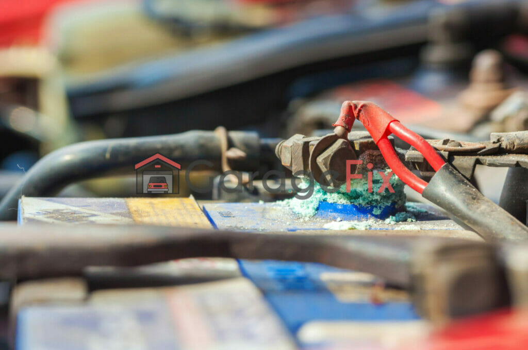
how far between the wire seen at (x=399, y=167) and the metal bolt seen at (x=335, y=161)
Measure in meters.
0.020 meters.
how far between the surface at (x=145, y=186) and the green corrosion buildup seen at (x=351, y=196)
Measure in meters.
0.099 meters.
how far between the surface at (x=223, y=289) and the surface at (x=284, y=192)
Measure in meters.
0.135 meters.
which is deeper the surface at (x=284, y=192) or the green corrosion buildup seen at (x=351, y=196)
The surface at (x=284, y=192).
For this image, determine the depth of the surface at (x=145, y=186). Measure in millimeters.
341 millimeters.
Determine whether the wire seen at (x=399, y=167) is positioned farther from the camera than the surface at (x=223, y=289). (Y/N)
Y.
